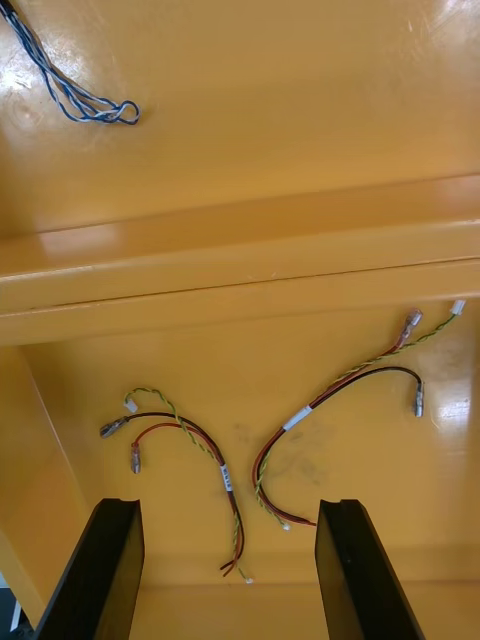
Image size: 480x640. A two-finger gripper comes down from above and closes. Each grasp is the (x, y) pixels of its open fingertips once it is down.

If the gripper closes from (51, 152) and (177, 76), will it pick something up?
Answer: No

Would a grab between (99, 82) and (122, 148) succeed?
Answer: Yes

